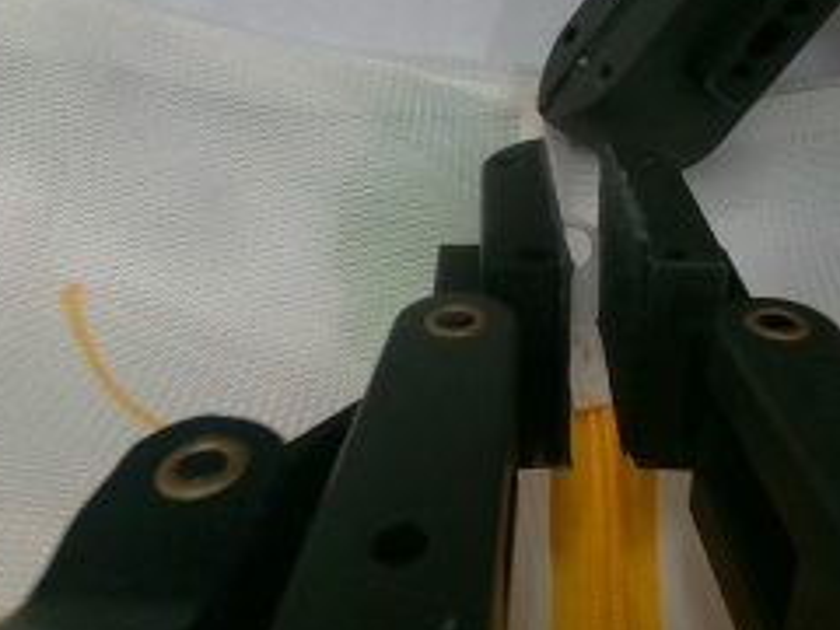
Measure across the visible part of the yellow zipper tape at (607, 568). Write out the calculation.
True span ~ 1.2 cm
Edge pixels: (550, 529), (655, 525)
Span in pixels = sqrt((655 - 550)**2 + (529 - 525)**2) = 105 px
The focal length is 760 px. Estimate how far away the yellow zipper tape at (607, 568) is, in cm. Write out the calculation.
Distance = focal length * true span / span in pixels = 760 * 1.2 / 105 = 8.7 cm
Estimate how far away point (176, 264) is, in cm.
10.4
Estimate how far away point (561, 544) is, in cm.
8.8
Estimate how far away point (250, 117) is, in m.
0.115
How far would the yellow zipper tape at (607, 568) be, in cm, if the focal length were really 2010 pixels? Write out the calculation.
Distance = focal length * true span / span in pixels = 2010 * 1.2 / 105 = 23.0 cm
